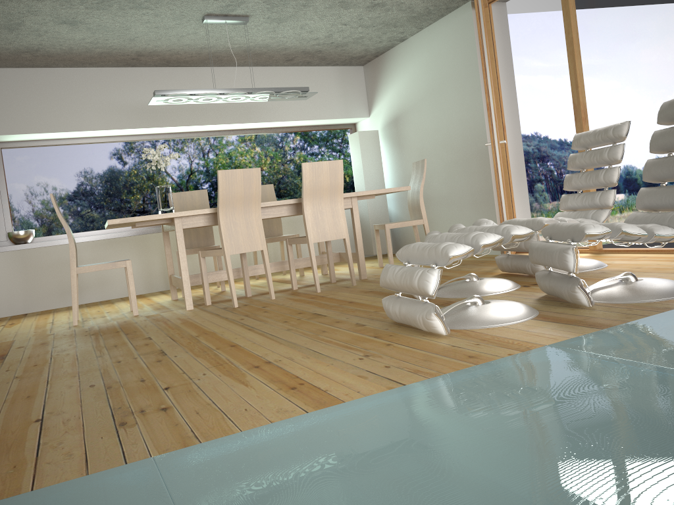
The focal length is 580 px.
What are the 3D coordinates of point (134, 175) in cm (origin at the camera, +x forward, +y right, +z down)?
(670, -233, -68)

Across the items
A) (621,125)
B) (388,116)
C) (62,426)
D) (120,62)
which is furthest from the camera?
(388,116)

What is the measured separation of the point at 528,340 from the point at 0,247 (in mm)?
5336

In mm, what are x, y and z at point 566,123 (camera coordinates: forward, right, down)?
(19572, 7695, -3730)

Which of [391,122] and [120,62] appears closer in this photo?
[120,62]

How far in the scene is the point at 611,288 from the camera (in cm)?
288

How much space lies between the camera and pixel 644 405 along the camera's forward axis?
1488 mm

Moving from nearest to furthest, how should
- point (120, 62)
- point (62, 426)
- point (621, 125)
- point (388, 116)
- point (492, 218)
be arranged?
1. point (62, 426)
2. point (621, 125)
3. point (492, 218)
4. point (120, 62)
5. point (388, 116)

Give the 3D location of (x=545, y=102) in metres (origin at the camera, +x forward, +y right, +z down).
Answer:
(19.43, 6.96, -4.43)

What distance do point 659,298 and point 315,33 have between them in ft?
14.3

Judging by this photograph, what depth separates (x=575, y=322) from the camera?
2480 millimetres

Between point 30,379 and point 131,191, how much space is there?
4234 millimetres

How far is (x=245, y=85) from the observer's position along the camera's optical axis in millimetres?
6851

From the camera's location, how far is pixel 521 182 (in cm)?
577

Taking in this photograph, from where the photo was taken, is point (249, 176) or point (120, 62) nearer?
point (249, 176)

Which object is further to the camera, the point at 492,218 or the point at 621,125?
the point at 492,218

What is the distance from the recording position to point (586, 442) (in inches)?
51.8

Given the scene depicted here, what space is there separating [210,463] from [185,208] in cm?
467

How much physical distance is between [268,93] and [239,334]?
8.87 ft

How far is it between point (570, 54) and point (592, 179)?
1262 millimetres

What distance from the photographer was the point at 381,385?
1.94 m

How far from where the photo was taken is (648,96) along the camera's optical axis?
4.23m

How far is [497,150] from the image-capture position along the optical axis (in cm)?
477
